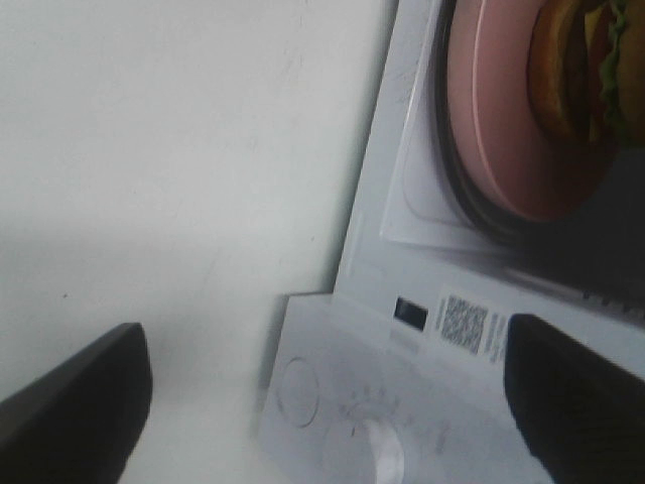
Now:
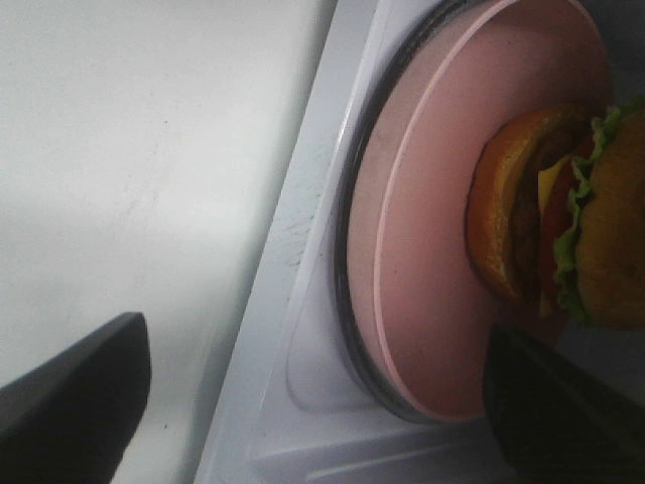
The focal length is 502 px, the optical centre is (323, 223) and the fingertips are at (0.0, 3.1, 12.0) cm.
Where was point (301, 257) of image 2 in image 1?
[411, 93]
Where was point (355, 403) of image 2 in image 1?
[447, 221]
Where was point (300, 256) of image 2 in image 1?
[410, 92]
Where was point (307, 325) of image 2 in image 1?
[416, 150]
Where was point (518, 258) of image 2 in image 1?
[571, 92]
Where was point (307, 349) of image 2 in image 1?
[416, 168]
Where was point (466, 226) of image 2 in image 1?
[527, 77]
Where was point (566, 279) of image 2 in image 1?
[610, 98]
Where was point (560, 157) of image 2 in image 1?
[601, 5]
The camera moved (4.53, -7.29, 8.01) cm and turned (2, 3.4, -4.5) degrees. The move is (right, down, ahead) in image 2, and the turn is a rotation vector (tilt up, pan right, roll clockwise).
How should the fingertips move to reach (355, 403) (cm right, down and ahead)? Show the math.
Same point in image 1: (447, 221)
Lens distortion: small
Without the rotation = (447, 221) rotated by (-2, -3.4, 4.5) degrees = (415, 247)
Shift in y = 247 - 403 = -156 px
Pixels from centre = 247 - 223 = 24 px
Depth = (focal length · move down - pixels from centre · move ahead) / shift = (502 · (-7.29) - 24 · 8.01) / (-156) = (-3659.58 - 192.24) / (-156) = -3851.82 / (-156) = 24.7 cm
Right of the camera = (x - centre x) · depth / focal length = (355 - 323) · 24.7 / 502 = 1.6 cm
Down from the camera = (y - centre y) · depth / focal length = (403 - 223) · 24.7 / 502 = 8.9 cm
From the fingertips = (right, down, depth) - fingertips = (1.6, 8.9, 24.7) - (0.0, 3.1, 12.0) = (1.6, 5.8, 12.7) cm
Between the fingers? no
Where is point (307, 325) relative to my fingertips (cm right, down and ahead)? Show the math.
Same point in image 1: (416, 150)
Lens distortion: small
Without the rotation = (416, 150) rotated by (-2, -3.4, 4.5) degrees = (390, 175)
Shift in y = 175 - 325 = -150 px
Pixels from centre = 175 - 223 = -48 px
Depth = (focal length · move down - pixels from centre · move ahead) / shift = (502 · (-7.29) - (-48) · 8.01) / (-150) = (-3659.58 - (-384.48)) / (-150) = -3275.1 / (-150) = 21.8 cm
Right of the camera = (x - centre x) · depth / focal length = (307 - 323) · 21.8 / 502 = -0.7 cm
Down from the camera = (y - centre y) · depth / focal length = (325 - 223) · 21.8 / 502 = 4.4 cm
From the fingertips = (right, down, depth) - fingertips = (-0.7, 4.4, 21.8) - (0.0, 3.1, 12.0) = (-0.7, 1.3, 9.8) cm
Between the fingers? no
